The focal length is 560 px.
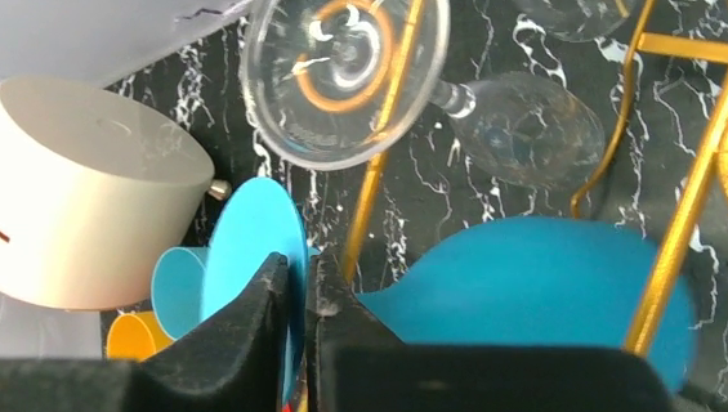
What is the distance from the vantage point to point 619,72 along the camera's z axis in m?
0.430

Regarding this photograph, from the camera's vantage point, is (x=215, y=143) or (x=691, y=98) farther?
(x=215, y=143)

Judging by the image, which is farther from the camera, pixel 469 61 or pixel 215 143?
pixel 215 143

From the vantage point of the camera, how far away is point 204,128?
72.0 cm

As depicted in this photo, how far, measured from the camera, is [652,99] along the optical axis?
1.367 feet

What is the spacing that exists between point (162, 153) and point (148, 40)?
0.230 m

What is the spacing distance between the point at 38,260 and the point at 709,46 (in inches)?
22.78

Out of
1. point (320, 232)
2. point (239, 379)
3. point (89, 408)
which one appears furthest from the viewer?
point (320, 232)

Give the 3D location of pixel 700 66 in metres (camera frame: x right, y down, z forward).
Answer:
(0.233, -0.097, 0.400)

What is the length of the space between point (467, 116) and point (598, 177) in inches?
9.70

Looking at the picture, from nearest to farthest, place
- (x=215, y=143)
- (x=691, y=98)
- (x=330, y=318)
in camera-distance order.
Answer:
(x=330, y=318) → (x=691, y=98) → (x=215, y=143)

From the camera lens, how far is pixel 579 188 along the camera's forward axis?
0.443 meters

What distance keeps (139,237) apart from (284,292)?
50.7cm

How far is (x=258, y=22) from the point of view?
0.556 feet

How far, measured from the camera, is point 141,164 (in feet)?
1.877

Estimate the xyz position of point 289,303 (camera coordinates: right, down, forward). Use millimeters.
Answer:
(-18, 23, 131)

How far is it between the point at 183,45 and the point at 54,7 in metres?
0.165

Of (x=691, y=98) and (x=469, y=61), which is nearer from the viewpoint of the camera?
(x=691, y=98)

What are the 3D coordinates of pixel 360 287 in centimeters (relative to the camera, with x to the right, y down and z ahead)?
(-0.5, 8.2, 56.5)

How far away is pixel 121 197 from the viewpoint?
533mm

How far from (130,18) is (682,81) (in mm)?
618

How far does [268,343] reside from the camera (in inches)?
3.50

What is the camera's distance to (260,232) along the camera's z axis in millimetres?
166
